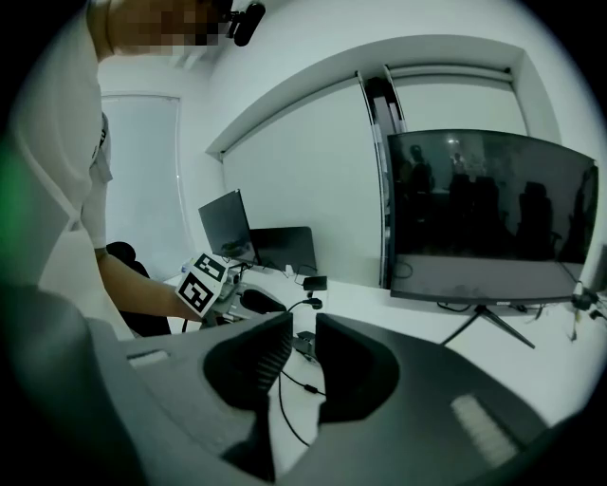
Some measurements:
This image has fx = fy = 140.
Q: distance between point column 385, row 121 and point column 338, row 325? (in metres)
0.870
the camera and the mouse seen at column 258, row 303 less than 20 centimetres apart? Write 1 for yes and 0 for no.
0
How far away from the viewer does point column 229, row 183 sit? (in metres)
1.169
